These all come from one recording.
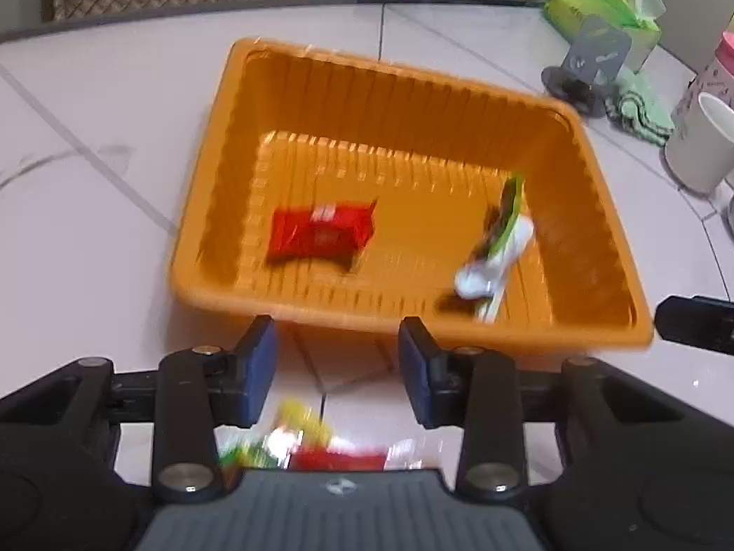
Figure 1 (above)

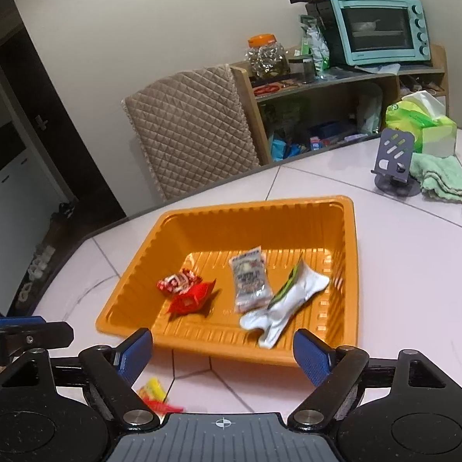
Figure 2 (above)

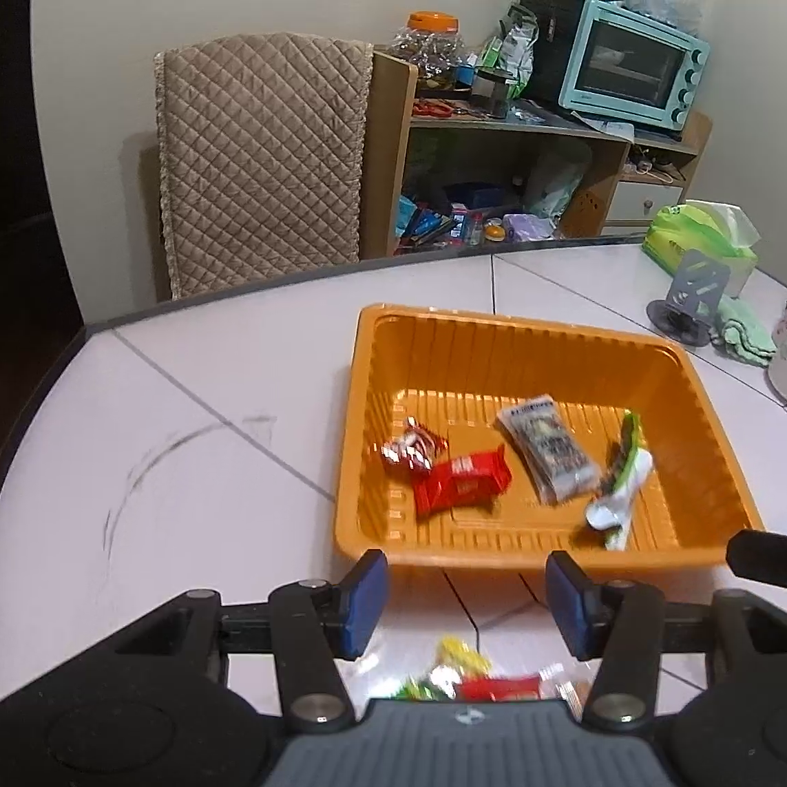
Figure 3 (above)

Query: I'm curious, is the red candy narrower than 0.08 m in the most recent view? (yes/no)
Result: Yes.
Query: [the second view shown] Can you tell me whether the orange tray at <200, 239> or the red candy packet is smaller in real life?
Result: The red candy packet.
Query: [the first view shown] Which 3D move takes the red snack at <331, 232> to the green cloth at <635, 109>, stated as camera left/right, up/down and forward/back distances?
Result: 0.335 m to the right, 0.120 m up and 0.197 m forward.
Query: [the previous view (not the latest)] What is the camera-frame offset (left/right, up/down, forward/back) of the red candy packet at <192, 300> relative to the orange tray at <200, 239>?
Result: 0.004 m to the left, 0.081 m down and 0.084 m back.
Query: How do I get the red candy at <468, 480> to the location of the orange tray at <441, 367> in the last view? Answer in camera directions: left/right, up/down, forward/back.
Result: 0.022 m to the left, 0.084 m up and 0.076 m forward.
